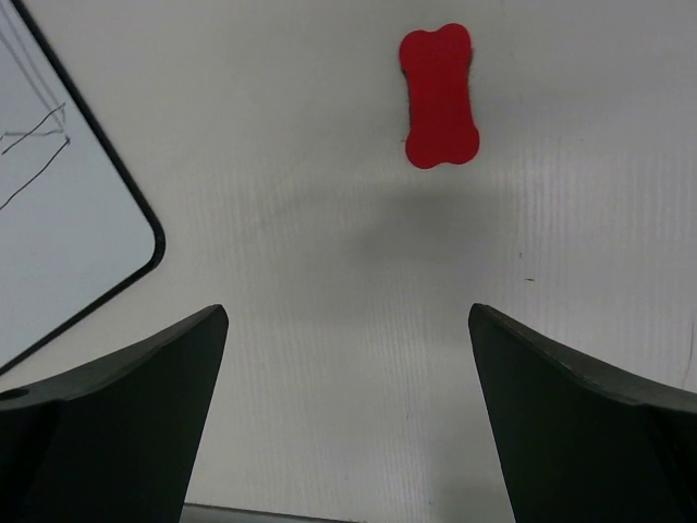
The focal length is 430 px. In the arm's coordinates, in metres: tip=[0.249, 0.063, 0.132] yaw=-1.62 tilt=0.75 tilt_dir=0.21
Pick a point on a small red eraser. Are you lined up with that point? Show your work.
Small red eraser: at (443, 135)
Spot straight below the gripper: (393, 265)
Offset right in the image ≈ 0.028 m
Offset up in the image ≈ 0.073 m
Image right, in the arm's axes = (cos(yaw), sin(yaw)) = (cos(-1.62), sin(-1.62)) = (-0.049, -0.999)
Image up, in the arm's axes = (-sin(yaw), cos(yaw)) = (0.999, -0.049)
Move = offset right · image right + offset up · image up = 0.028 · (-0.049, -0.999) + 0.073 · (0.999, -0.049) = (0.072, -0.032) m
New position = tip + move = (0.249, 0.063) + (0.072, -0.032) = (0.321, 0.031) m
Length of the move = √(0.072² + (-0.032)²) = 0.079 m
Lined up (within 0.02 m)? 0.079 ≥ 0.02, so no
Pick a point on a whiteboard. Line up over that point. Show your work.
Whiteboard: at (81, 234)
Spot straight below the gripper: (393, 265)
Offset right in the image ≈ -0.234 m
Offset up in the image ≈ 0.015 m
Image right, in the arm's axes = (cos(yaw), sin(yaw)) = (cos(-1.62), sin(-1.62)) = (-0.049, -0.999)
Image up, in the arm's axes = (-sin(yaw), cos(yaw)) = (0.999, -0.049)
Move = offset right · image right + offset up · image up = -0.234 · (-0.049, -0.999) + 0.015 · (0.999, -0.049) = (0.026, 0.233) m
New position = tip + move = (0.249, 0.063) + (0.026, 0.233) = (0.275, 0.296) m
Length of the move = √(0.026² + 0.233²) = 0.234 m
Already lined up (within 0.02 m)? 0.234 ≥ 0.02, so no
